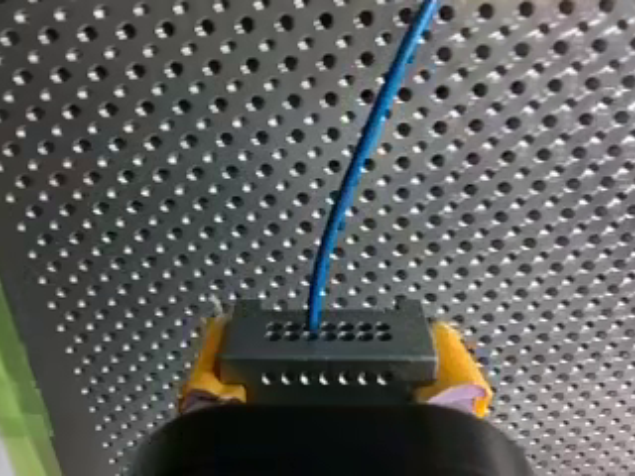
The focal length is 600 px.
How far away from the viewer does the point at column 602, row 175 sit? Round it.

35 centimeters

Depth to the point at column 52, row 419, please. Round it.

46 centimeters

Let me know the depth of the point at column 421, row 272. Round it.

39 centimeters

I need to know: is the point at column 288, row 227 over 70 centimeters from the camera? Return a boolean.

false

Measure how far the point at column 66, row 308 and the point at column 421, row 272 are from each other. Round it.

24 centimeters

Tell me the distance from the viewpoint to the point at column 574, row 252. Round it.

39 centimeters

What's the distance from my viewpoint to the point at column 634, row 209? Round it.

37 centimeters

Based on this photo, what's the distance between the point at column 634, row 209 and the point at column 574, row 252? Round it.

4 centimeters

